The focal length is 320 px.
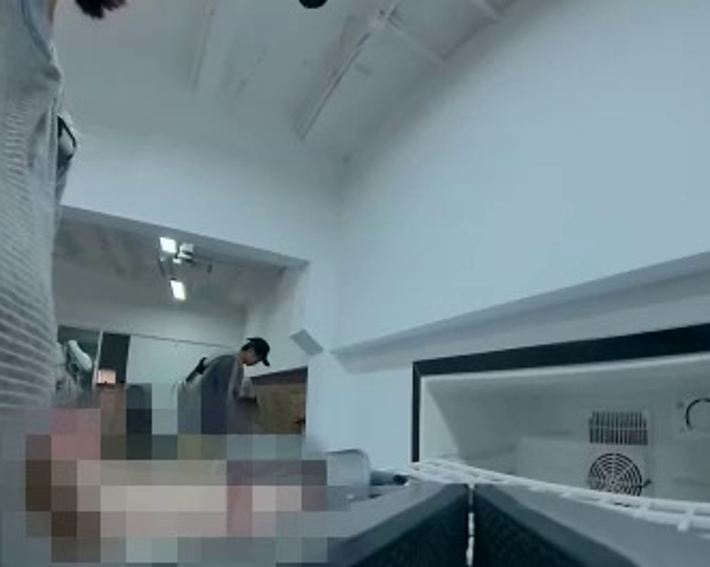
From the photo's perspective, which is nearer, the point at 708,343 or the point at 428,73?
the point at 708,343

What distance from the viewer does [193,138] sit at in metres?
2.448

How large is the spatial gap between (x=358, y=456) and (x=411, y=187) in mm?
1736

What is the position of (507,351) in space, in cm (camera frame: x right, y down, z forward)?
(15.4, 6.9, 30.0)

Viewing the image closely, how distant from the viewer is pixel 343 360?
238.6 centimetres

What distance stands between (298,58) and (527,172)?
195.4cm

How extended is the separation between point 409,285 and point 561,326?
0.814 m

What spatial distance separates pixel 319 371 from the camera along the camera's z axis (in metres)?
2.422

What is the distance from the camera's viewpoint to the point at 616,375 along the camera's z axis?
197 millimetres

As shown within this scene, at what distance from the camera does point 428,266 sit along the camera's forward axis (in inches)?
58.38

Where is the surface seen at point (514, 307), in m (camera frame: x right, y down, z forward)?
(0.538, 0.072, 1.018)

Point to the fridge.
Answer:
[631, 399]

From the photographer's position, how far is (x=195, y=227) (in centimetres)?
233.3

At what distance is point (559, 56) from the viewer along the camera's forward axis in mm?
984

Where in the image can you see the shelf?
(676, 514)

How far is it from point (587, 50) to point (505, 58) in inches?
18.23

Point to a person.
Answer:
(229, 381)

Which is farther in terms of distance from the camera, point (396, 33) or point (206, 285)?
point (206, 285)

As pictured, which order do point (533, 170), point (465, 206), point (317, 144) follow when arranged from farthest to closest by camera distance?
point (317, 144)
point (465, 206)
point (533, 170)

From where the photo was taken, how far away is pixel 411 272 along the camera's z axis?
1.599 m
